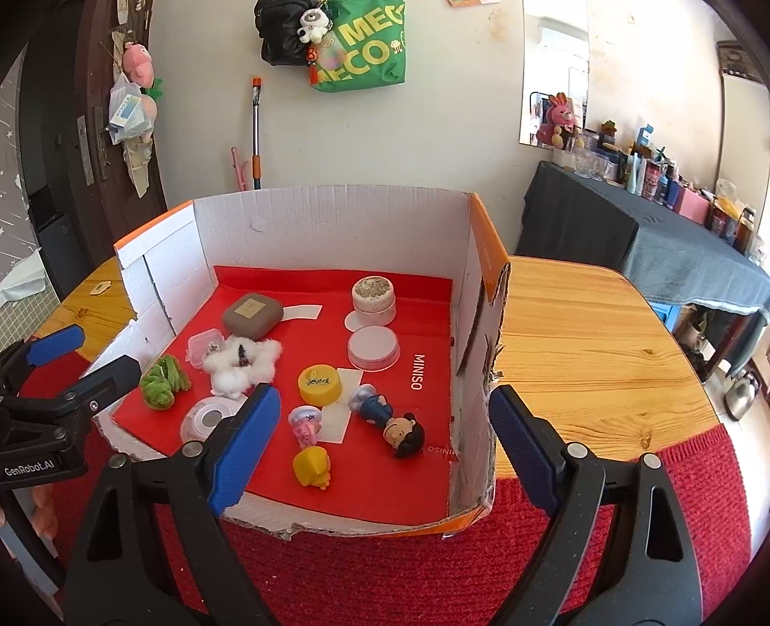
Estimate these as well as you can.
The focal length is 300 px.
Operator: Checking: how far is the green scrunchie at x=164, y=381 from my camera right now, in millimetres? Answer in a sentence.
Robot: From the lens, the green scrunchie at x=164, y=381 is about 166 mm away.
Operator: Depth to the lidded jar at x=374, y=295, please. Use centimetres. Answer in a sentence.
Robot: In this image, the depth of the lidded jar at x=374, y=295 is roughly 23.4 cm.
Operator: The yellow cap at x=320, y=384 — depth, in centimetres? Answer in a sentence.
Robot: In camera coordinates, the yellow cap at x=320, y=384 has a depth of 18.5 cm.
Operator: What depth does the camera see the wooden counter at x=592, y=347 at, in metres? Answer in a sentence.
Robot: The wooden counter at x=592, y=347 is at a depth of 0.230 m.
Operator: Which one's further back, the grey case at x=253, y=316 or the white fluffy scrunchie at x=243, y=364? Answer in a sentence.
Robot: Of the grey case at x=253, y=316 and the white fluffy scrunchie at x=243, y=364, the more remote from the camera is the grey case.
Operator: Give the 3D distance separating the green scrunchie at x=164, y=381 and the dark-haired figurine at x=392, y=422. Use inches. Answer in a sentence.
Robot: Measured point to point, the green scrunchie at x=164, y=381 and the dark-haired figurine at x=392, y=422 are 6.4 in apart.
